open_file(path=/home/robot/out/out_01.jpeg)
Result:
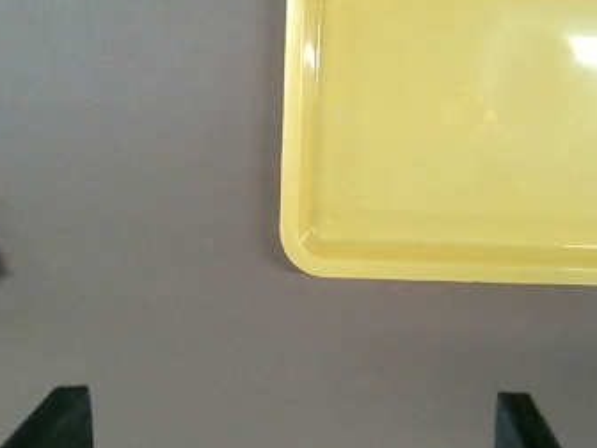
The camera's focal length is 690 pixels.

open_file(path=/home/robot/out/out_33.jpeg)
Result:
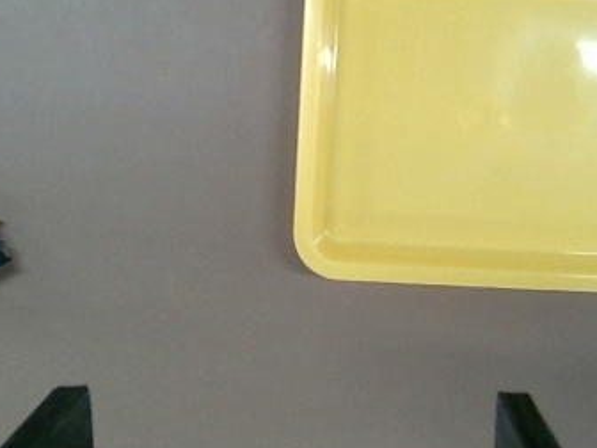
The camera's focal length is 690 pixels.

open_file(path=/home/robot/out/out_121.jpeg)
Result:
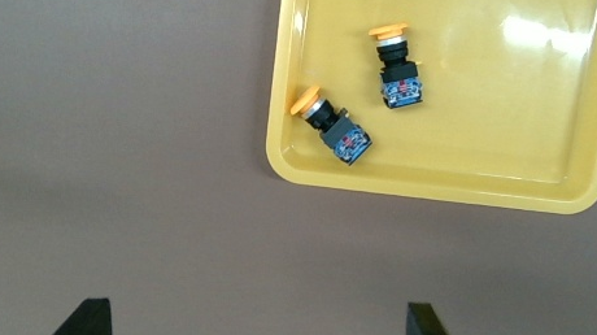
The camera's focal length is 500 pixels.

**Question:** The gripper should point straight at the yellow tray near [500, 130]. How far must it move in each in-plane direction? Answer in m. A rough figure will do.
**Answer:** Right: 0.22 metres, up: 0.02 metres.

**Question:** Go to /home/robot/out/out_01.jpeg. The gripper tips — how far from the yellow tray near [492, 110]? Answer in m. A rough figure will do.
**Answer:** About 0.43 metres.

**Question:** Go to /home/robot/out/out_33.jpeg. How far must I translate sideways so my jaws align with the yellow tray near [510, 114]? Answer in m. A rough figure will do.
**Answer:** Right: 0.15 metres.

